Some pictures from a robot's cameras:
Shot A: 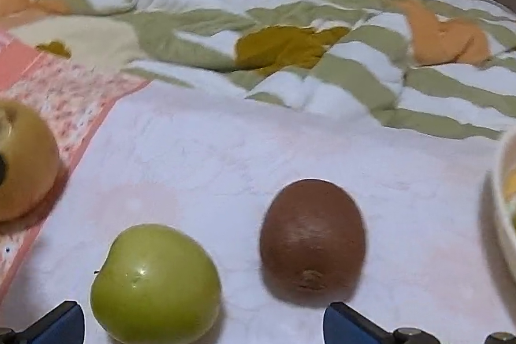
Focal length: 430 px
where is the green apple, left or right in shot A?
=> left
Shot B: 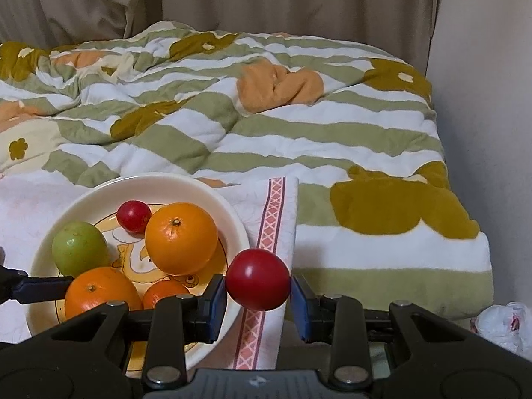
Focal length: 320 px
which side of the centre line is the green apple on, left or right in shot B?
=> left
